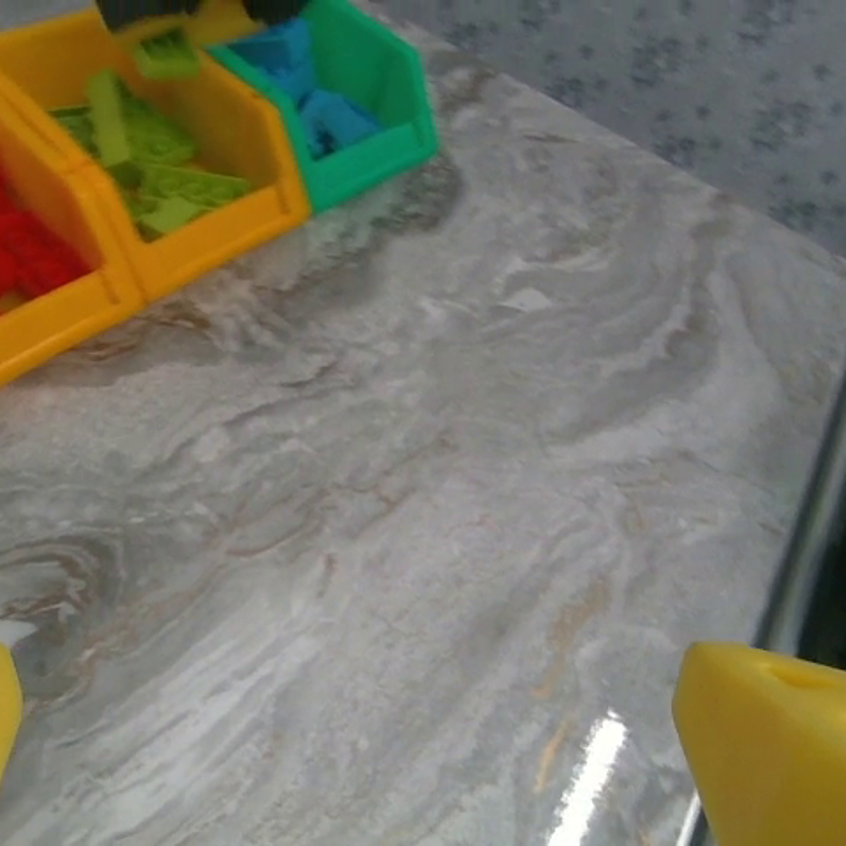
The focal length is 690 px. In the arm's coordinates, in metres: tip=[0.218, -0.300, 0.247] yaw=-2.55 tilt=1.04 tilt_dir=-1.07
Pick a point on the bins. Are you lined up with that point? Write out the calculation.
Bins: at (27, 353)
Going straight down, the gripper lands at: (263, 816)
Offset right in the image ≈ -0.132 m
Offset up in the image ≈ 0.197 m
Image right, in the arm's axes = (cos(yaw), sin(yaw)) = (cos(-2.55), sin(-2.55)) = (-0.830, -0.558)
Image up, in the arm's axes = (-sin(yaw), cos(yaw)) = (0.558, -0.830)
Move = offset right × image right + offset up × image up = -0.132 × (-0.830, -0.558) + 0.197 × (0.558, -0.830) = (0.219, -0.090) m
New position = tip + move = (0.218, -0.300) + (0.219, -0.090) = (0.437, -0.390) m
Distance to move = √(0.219² + (-0.090)²) = 0.237 m
Lined up (within 0.02 m)? 0.237 ≥ 0.02, so no
